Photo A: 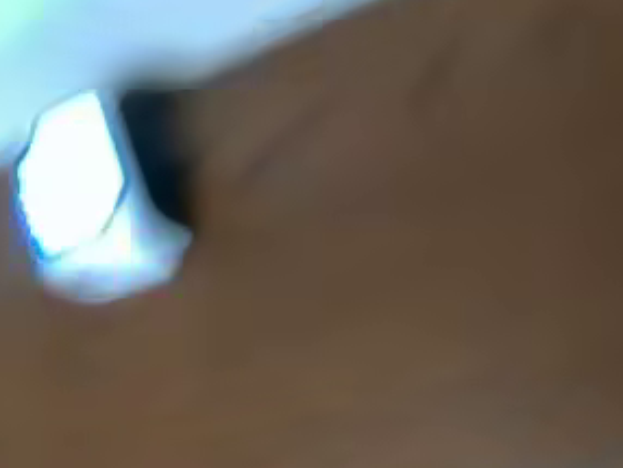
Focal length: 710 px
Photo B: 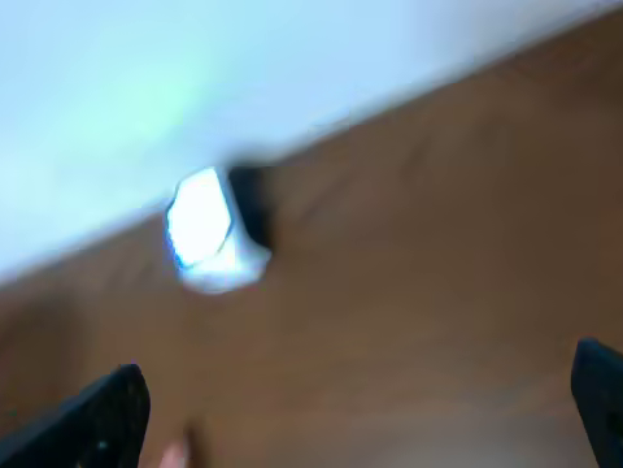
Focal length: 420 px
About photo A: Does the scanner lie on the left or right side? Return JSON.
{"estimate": "left"}
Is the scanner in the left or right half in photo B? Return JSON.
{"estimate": "left"}
